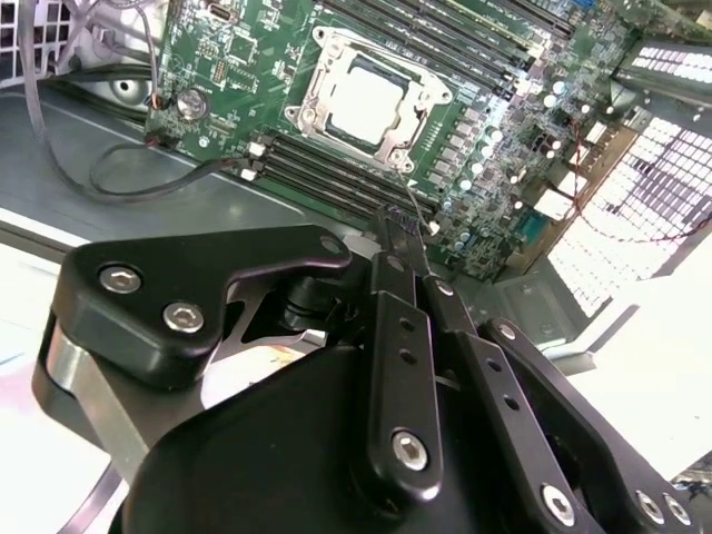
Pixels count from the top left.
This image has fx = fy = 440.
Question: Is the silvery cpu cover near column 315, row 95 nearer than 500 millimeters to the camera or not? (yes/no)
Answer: Yes

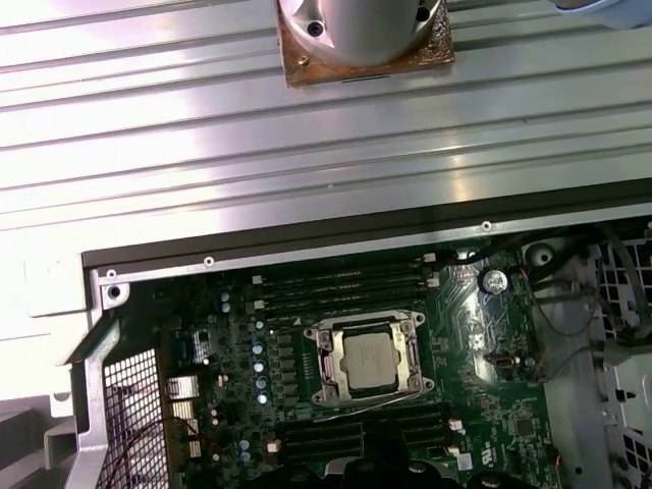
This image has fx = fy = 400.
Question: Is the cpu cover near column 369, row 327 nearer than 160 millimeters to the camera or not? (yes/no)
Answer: No

